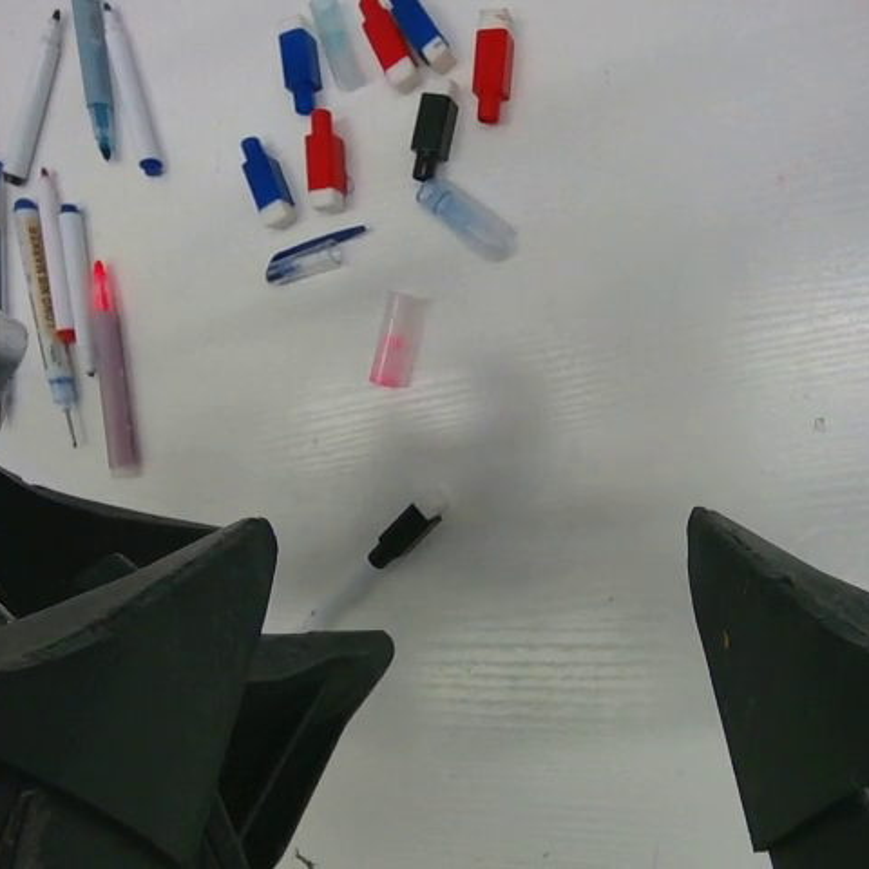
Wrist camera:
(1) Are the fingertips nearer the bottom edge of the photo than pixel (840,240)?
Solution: yes
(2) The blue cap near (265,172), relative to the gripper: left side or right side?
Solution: left
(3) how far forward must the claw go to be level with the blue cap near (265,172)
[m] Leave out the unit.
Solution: 0.205
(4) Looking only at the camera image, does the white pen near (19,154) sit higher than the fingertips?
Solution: yes
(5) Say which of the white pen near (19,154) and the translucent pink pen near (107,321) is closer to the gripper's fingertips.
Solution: translucent pink pen
